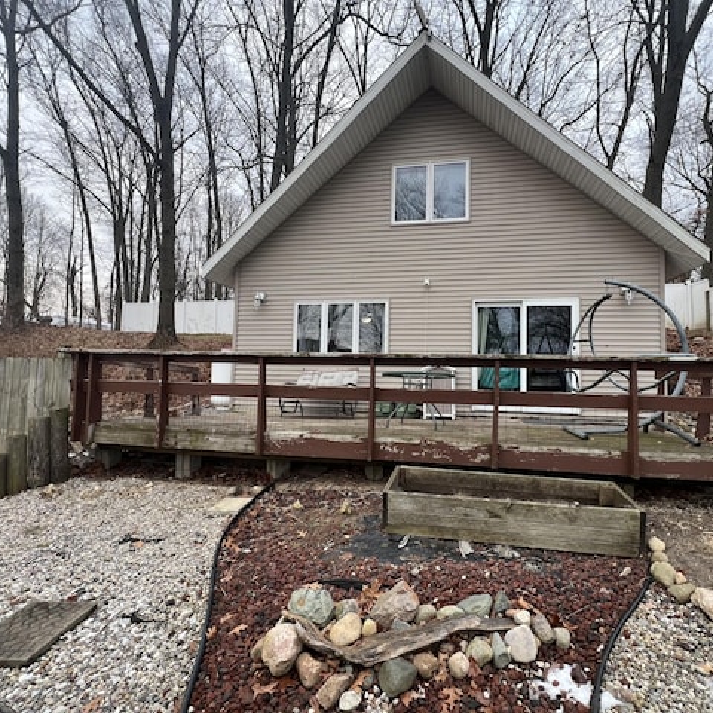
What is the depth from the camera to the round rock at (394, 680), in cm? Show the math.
Opposite edges: (376, 676), (417, 676)
Actual span parallel to the image plane ≈ 18.9 cm
Span in pixels = 417 − 376 = 41 px
Focal length ≈ 420 px
Depth = focal length × actual span / span in pixels = 420 × 18.9 / 41 = 193.6 cm
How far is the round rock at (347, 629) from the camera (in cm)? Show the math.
Opposite edges: (328, 631), (362, 631)
Actual span parallel to the image plane ≈ 17.7 cm
Span in pixels = 362 − 328 = 34 px
Depth = focal length × actual span / span in pixels = 420 × 17.7 / 34 = 218.6 cm
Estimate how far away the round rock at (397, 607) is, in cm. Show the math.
Opposite edges: (375, 621), (416, 593)
Actual span parallel to the image plane ≈ 27.9 cm
Span in pixels = √((416 − 375)² + (621 − 593)²) = 50 px
Depth = focal length × actual span / span in pixels = 420 × 27.9 / 50 = 234.4 cm
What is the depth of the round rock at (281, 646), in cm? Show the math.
Opposite edges: (279, 622), (279, 677)
Actual span parallel to the image plane ≈ 26.8 cm
Span in pixels = 677 − 622 = 55 px
Depth = focal length × actual span / span in pixels = 420 × 26.8 / 55 = 204.7 cm
